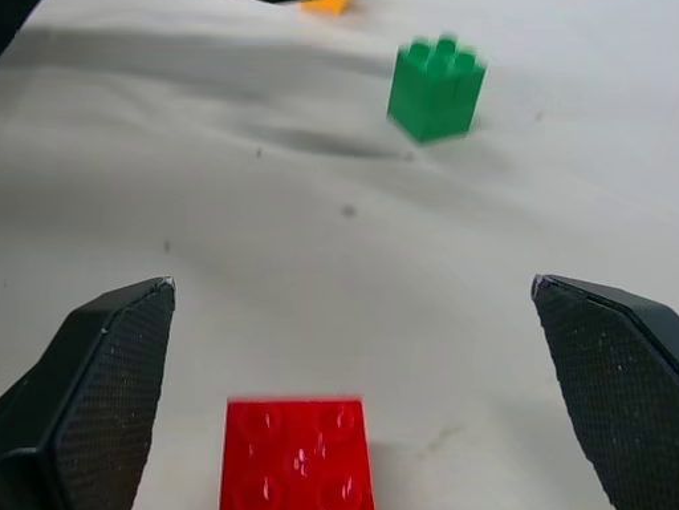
For the spot at pixel (661, 307) and the red cube at pixel (300, 490), which is farther from the camera?
the red cube at pixel (300, 490)

Check if the spot at pixel (31, 116) is closer to camera than the spot at pixel (314, 217).
no

I'm wondering how far the red cube at pixel (300, 490) is from the spot at pixel (314, 217). (in millimetres)
122 millimeters

What's the spatial distance between the spot at pixel (145, 114) and the spot at pixel (661, 307) in millimetres?
238 millimeters

How long would a straight line from the spot at pixel (157, 292) to the spot at pixel (242, 132) be in millimetres?
171 millimeters

Is the spot at pixel (242, 132) or is the spot at pixel (157, 292) the farther one from the camera?
the spot at pixel (242, 132)

Depth estimate for the spot at pixel (329, 161), please. (in millimetres)
238 millimeters

